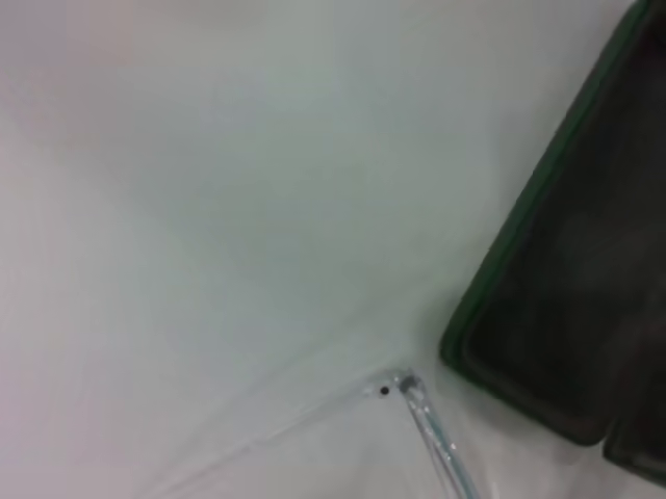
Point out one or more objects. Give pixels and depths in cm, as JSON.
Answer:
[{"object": "case", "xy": [562, 301], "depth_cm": 21.7}]

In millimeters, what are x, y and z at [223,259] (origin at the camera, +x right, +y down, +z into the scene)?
(-38, 3, 204)

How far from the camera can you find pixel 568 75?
230 mm

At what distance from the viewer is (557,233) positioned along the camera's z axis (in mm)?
218

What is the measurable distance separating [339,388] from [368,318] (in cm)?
2.5

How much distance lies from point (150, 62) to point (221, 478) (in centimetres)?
13.4

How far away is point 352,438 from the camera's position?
0.699ft

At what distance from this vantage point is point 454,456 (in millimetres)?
220

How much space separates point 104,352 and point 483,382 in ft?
0.402

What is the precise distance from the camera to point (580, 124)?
22.2cm

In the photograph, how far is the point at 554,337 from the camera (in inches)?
8.49

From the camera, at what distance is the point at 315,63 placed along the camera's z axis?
210mm

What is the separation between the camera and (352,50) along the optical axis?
213 millimetres

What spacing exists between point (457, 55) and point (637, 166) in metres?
0.075

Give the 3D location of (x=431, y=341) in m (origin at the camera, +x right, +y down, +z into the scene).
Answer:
(0.032, 0.031, 0.219)
